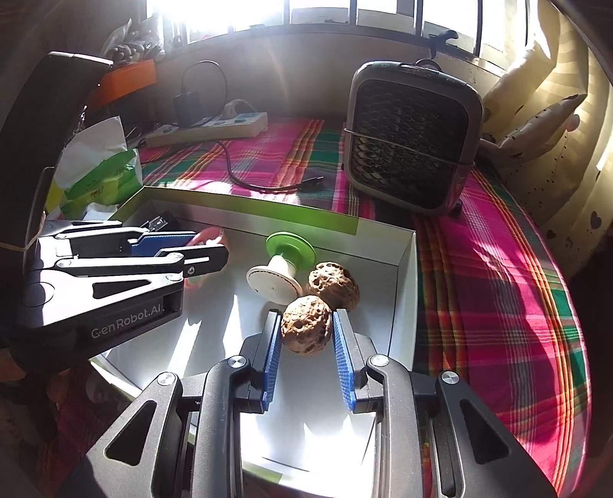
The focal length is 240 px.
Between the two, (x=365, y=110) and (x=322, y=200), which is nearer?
(x=365, y=110)

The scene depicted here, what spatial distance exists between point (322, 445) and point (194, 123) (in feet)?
1.608

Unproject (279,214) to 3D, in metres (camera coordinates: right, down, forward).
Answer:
(-0.017, -0.030, 0.163)

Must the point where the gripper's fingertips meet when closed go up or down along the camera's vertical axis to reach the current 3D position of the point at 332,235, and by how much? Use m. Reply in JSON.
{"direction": "up", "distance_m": 0.051}

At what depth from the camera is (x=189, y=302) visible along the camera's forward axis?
0.474ft

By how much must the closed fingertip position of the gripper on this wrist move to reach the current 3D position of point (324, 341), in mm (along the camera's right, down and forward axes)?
(9, 5, -19)

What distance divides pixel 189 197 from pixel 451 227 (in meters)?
0.242

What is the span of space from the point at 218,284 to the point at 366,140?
164 mm

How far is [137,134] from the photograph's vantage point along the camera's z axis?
0.447m

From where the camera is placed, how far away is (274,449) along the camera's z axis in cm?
8.8

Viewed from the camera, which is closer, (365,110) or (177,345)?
(177,345)

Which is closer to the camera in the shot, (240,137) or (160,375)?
(160,375)

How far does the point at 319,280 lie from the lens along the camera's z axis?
0.128 metres

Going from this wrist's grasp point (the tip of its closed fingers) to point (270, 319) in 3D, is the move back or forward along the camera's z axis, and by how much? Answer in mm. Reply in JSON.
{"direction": "back", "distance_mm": 20}

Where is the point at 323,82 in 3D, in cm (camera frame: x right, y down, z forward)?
(4.0, -36.8, 39.9)

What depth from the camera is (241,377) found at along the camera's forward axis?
7.2 centimetres

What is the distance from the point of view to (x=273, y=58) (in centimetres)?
37.4

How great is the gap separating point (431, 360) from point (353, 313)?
0.058 m

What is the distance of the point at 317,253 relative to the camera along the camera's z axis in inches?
6.69

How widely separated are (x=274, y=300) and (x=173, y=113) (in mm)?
632

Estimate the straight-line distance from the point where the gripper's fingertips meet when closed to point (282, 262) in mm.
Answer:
36

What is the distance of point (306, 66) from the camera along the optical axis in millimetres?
378

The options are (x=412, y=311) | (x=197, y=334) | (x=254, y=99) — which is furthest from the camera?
(x=254, y=99)

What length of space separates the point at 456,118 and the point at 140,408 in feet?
0.759

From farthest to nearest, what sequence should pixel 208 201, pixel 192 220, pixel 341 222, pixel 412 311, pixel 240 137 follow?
pixel 240 137
pixel 192 220
pixel 208 201
pixel 341 222
pixel 412 311

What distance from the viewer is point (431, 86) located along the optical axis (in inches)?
4.69

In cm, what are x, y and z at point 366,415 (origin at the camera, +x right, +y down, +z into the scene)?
(3.2, 8.2, 9.9)
